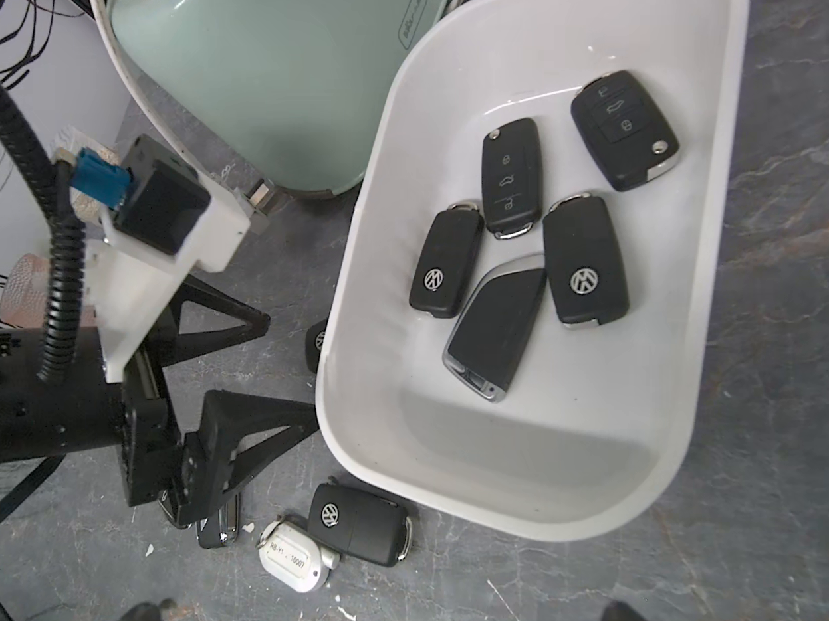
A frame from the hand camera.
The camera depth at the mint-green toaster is 25 cm.
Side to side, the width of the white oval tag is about 3 cm.
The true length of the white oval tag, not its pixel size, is 5 cm.
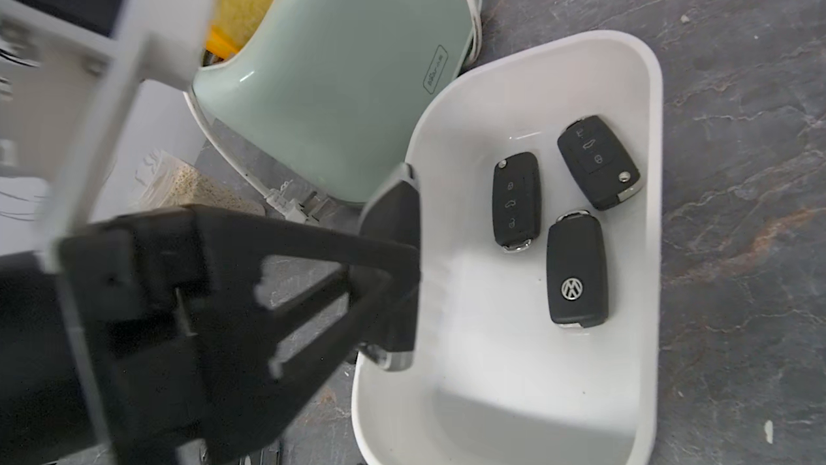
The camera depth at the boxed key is 26 cm.
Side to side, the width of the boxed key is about 3 cm.
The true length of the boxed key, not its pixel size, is 7 cm.
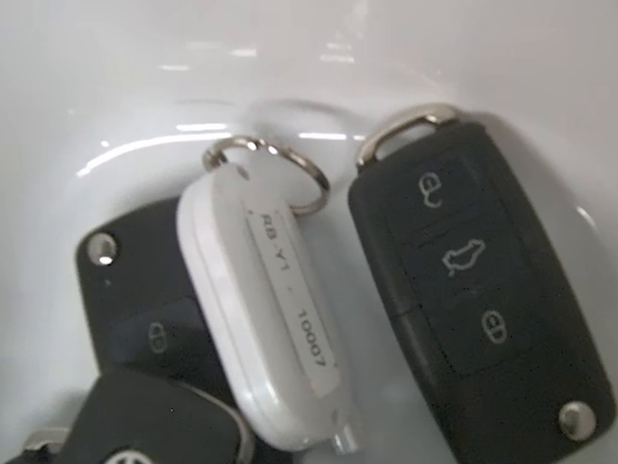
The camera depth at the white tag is 11 cm.
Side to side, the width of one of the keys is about 3 cm.
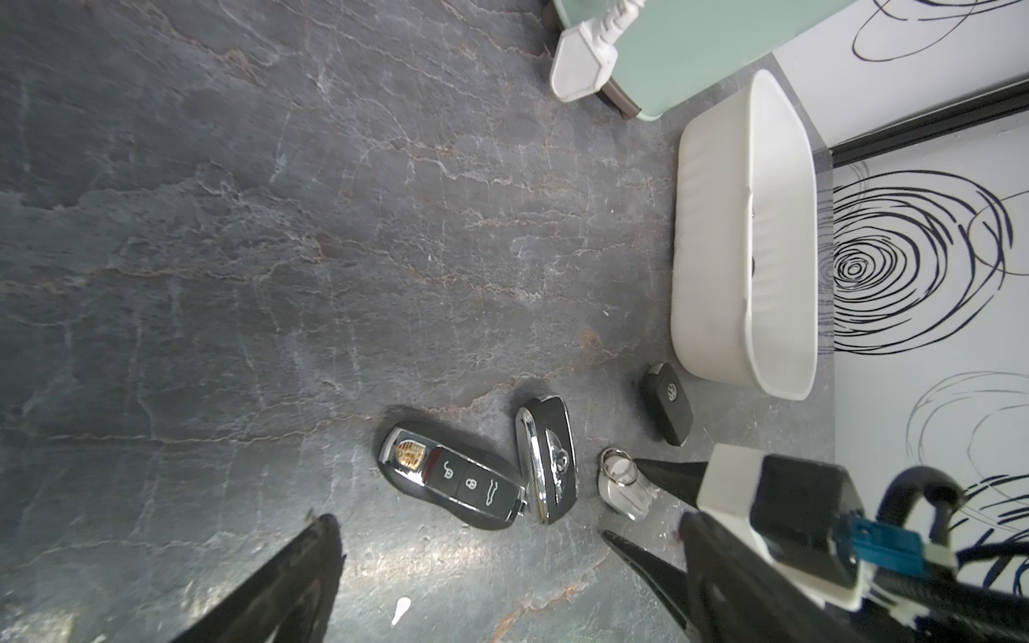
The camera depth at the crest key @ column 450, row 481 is 16 cm.
